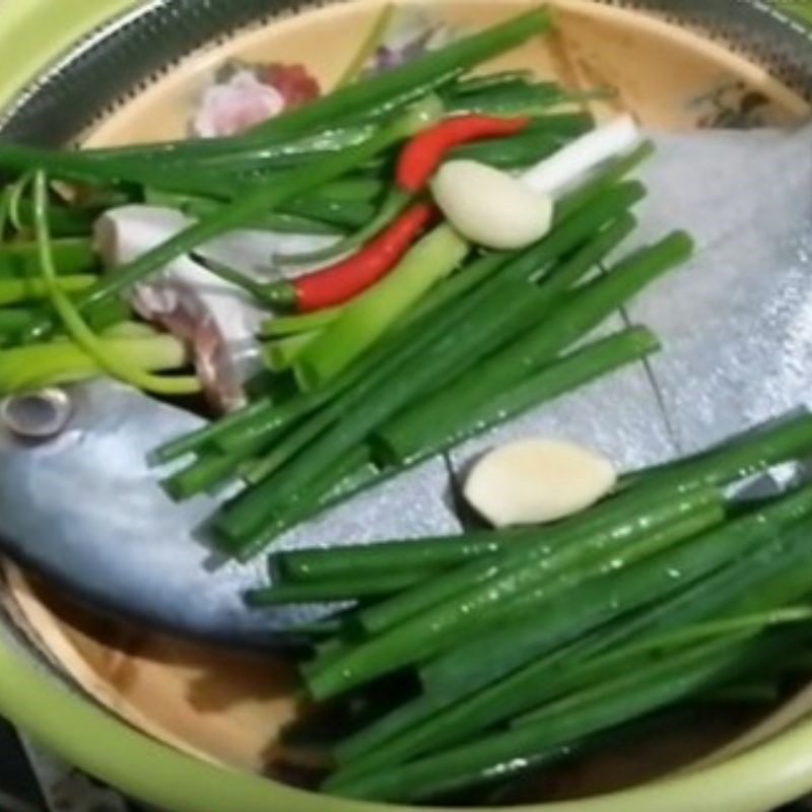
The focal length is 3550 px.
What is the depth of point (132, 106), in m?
0.822
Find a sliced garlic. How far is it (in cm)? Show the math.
Pixel: (537, 482)
Opposite edges: (464, 490), (614, 472)
Span in the image = √((614 - 464)² + (490 - 472)²) = 151 px
Real span ≈ 3.1 cm
Depth = focal length · real span / span in the image = 3550 · 3.1 / 151 = 72.9 cm
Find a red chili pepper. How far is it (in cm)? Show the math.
Pixel: (356, 266)
Opposite edges: (291, 307), (433, 215)
Span in the image = √((433 - 291)² + (307 - 215)²) = 169 px
Real span ≈ 3.6 cm
Depth = focal length · real span / span in the image = 3550 · 3.6 / 169 = 75.6 cm
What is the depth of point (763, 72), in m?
0.826
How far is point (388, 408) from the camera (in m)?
0.726
